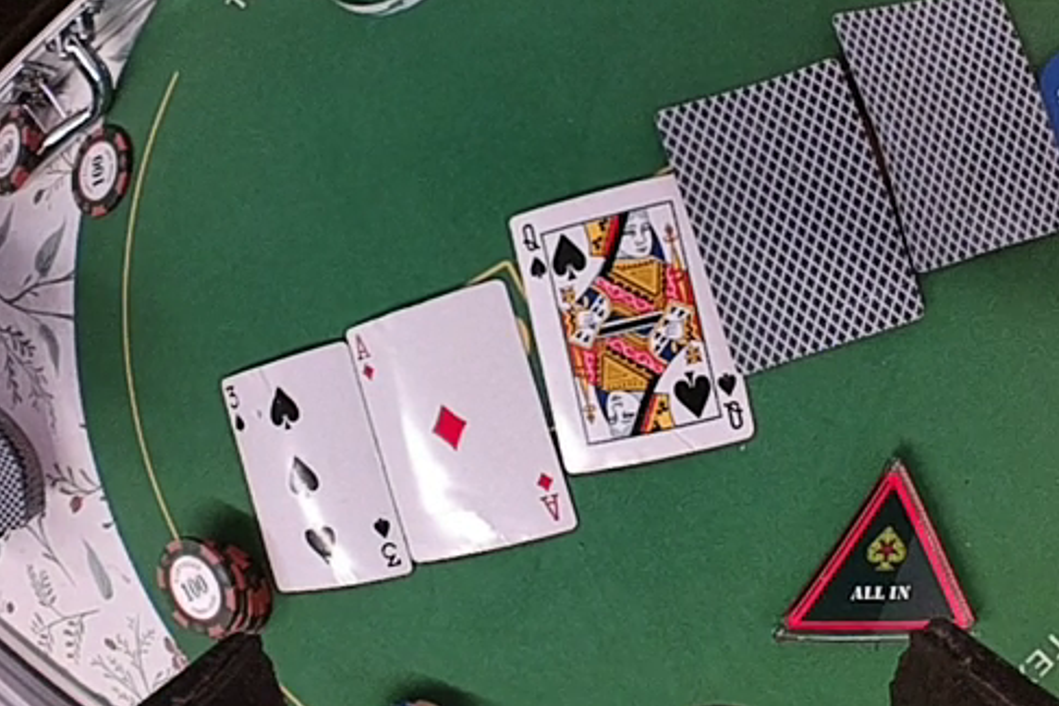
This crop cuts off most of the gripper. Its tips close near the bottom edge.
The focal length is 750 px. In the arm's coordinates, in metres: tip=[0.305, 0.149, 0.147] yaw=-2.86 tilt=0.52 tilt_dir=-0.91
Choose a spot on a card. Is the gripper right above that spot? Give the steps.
Card: at (646, 388)
Where the gripper would land: (676, 482)
Error right in the picture ~ -0.009 m
Error up in the picture ~ 0.030 m
Picture right, in the arm's axes = (cos(yaw), sin(yaw)) = (cos(-2.86), sin(-2.86)) = (-0.961, -0.278)
Picture up, in the arm's axes = (-sin(yaw), cos(yaw)) = (0.278, -0.961)
Move = error right * picture right + error up * picture up = -0.009 * (-0.961, -0.278) + 0.030 * (0.278, -0.961) = (0.017, -0.026) m
Goal = tip + move = (0.305, 0.149) + (0.017, -0.026) = (0.322, 0.123) m
Length of the move = sqrt(0.017**2 + (-0.026)**2) = 0.031 m
Lined up (within 0.02 m)? 0.031 >= 0.02, so no
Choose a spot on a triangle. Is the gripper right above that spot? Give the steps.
Triangle: at (887, 580)
Where the gripper would land: (676, 482)
Error right in the picture ~ 0.067 m
Error up in the picture ~ -0.033 m
Picture right, in the arm's axes = (cos(yaw), sin(yaw)) = (cos(-2.86), sin(-2.86)) = (-0.961, -0.278)
Picture up, in the arm's axes = (-sin(yaw), cos(yaw)) = (0.278, -0.961)
Move = error right * picture right + error up * picture up = 0.067 * (-0.961, -0.278) + (-0.033) * (0.278, -0.961) = (-0.074, 0.013) m
Goal = tip + move = (0.305, 0.149) + (-0.074, 0.013) = (0.231, 0.162) m
Length of the move = sqrt((-0.074)**2 + 0.013**2) = 0.075 m
Lined up (within 0.02 m)? 0.075 >= 0.02, so no
